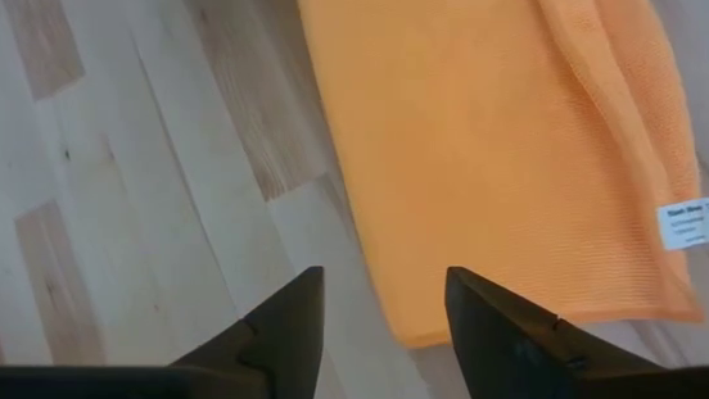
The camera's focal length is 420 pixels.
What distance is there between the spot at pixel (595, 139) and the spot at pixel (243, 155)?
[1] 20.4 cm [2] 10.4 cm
1
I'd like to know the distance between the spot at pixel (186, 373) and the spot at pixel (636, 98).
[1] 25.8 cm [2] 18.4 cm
1
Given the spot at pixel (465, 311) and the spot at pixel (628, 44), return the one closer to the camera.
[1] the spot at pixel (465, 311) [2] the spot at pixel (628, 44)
1
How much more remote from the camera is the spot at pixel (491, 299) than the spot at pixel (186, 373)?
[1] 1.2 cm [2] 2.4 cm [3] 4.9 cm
3
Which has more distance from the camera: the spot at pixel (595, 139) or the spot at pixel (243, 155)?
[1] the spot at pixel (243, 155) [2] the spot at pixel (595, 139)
1
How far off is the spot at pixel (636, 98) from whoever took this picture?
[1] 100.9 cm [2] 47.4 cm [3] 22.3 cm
3
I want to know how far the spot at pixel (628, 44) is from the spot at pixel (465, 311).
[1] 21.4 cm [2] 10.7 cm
1
